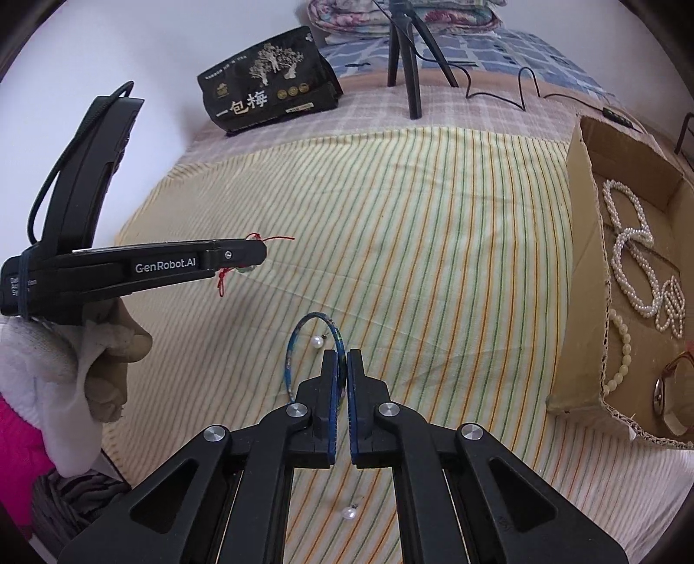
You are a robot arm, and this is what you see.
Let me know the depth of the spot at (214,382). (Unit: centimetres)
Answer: 19.3 cm.
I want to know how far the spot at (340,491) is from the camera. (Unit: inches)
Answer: 5.2 in.
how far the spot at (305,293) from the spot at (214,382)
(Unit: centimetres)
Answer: 10.6 cm.
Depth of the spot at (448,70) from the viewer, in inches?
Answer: 11.1 in.
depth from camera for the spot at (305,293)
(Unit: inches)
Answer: 8.0 in.
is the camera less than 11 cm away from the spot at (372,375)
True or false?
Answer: False.
